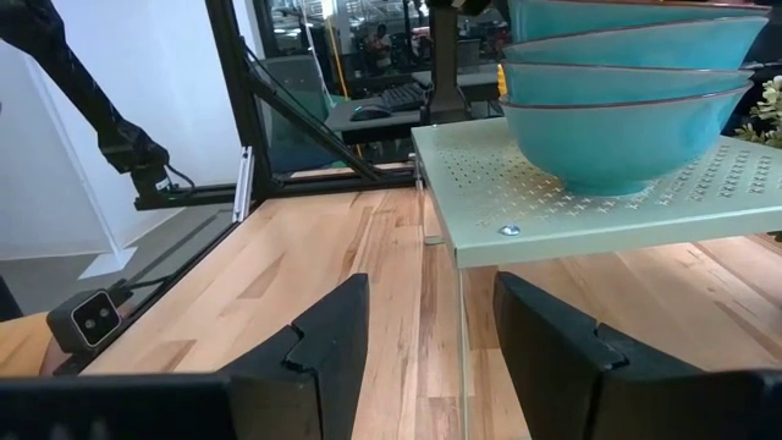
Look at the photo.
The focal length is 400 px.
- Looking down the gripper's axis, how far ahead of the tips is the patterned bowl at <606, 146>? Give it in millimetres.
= 91
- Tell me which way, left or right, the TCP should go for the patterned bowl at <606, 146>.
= right
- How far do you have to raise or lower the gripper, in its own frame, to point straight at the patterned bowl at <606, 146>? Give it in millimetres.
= up: 23
